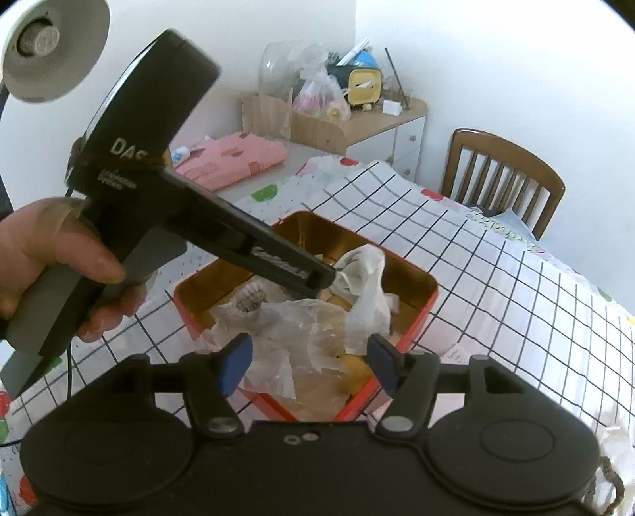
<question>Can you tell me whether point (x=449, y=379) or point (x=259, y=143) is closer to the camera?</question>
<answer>Point (x=449, y=379)</answer>
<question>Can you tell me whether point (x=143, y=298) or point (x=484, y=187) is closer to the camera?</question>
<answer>Point (x=143, y=298)</answer>
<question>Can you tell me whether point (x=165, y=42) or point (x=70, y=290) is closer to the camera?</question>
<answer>Point (x=165, y=42)</answer>
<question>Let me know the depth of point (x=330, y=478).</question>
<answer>About 42 millimeters</answer>
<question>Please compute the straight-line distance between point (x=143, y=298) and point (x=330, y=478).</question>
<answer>About 157 millimeters</answer>
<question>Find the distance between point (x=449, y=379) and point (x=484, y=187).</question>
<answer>About 1112 millimeters</answer>
